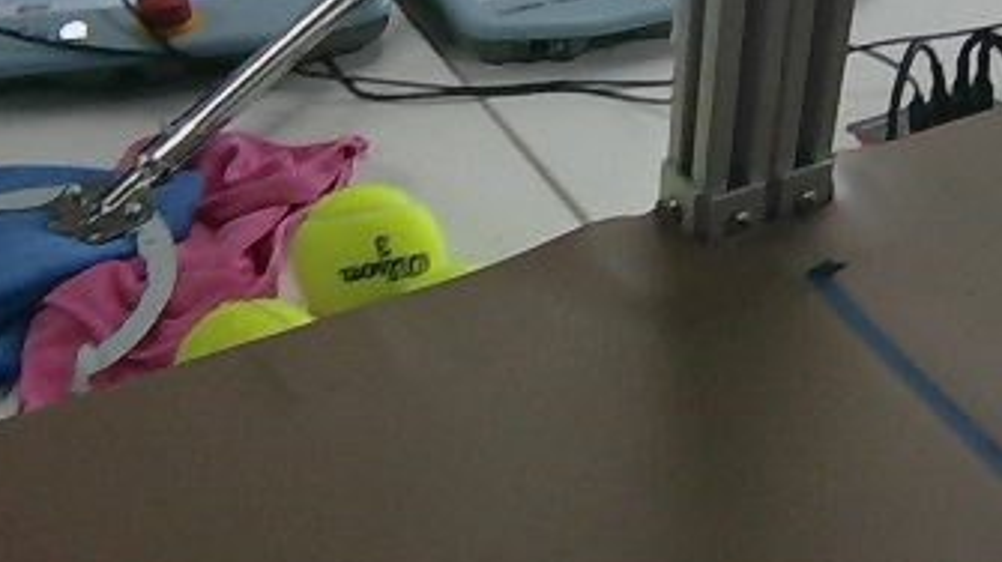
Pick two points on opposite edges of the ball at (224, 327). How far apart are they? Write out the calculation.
Actual size ≈ 4.8 cm
Edges: (180, 341), (294, 305)
Apparent size = sqrt((294 - 180)^2 + (341 - 305)^2) = 120 px
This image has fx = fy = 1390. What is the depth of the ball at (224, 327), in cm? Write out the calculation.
Depth = focal length * actual size / apparent size = 1390 * 4.8 / 120 = 55.6 cm
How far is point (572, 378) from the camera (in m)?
0.501
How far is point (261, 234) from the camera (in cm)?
68.8
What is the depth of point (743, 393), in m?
0.502
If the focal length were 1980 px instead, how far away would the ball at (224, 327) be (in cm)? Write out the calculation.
Depth = focal length * actual size / apparent size = 1980 * 4.8 / 120 = 79.2 cm
